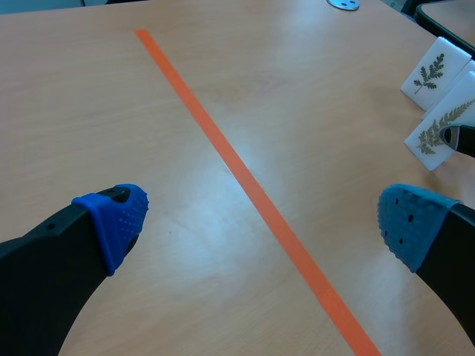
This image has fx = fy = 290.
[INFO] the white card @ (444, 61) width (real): 53 mm
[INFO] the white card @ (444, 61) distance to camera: 414 mm
